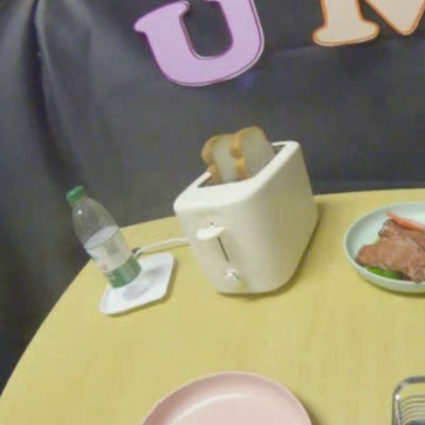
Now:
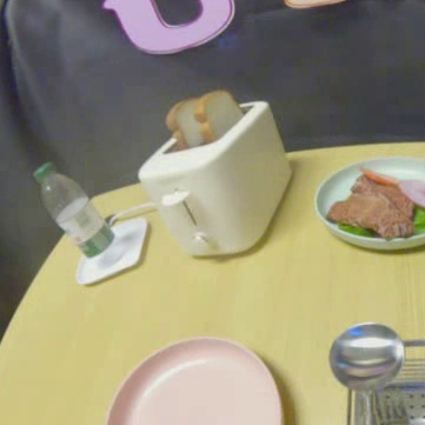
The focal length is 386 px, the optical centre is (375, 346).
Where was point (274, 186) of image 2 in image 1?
[303, 228]
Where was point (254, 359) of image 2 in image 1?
[287, 395]
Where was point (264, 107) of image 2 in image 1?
[295, 147]
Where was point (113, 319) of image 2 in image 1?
[139, 350]
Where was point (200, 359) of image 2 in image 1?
[231, 393]
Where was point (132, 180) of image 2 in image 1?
[163, 213]
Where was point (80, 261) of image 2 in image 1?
[105, 291]
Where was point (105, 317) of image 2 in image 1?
[130, 347]
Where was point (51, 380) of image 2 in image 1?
[70, 406]
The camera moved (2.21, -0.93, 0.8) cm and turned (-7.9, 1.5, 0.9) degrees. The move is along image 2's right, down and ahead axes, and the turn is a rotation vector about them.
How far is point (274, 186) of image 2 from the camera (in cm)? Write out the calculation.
Match in image 1: (303, 228)
Lens distortion: too large to triangulate
Depth ≈ 50.7 cm
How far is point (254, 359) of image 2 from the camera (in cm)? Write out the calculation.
Match in image 1: (287, 395)
Lens distortion: too large to triangulate
Depth ≈ 36.2 cm
